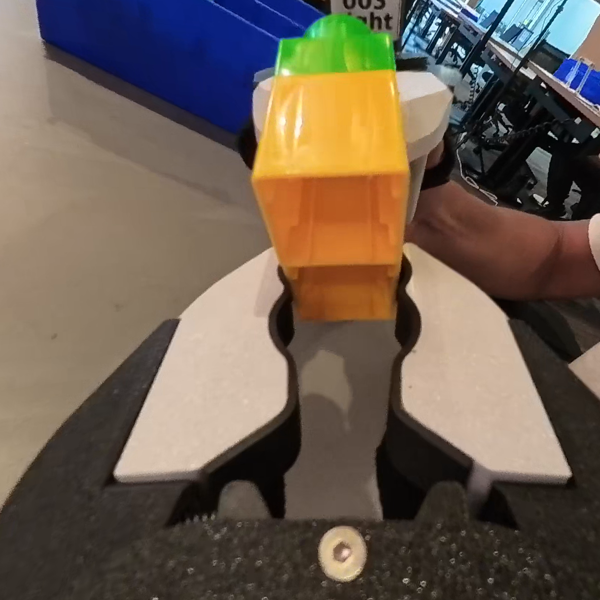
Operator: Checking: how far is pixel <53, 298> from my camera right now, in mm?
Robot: It's about 220 mm away.
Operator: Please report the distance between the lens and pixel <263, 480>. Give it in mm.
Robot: Roughly 76 mm.
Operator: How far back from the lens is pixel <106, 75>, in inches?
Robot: Roughly 15 in from the viewpoint.
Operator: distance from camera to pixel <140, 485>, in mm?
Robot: Pixel <140, 485> sits about 66 mm away.
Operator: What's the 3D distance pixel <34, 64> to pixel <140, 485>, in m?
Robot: They're about 0.40 m apart.
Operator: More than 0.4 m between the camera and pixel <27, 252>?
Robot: No
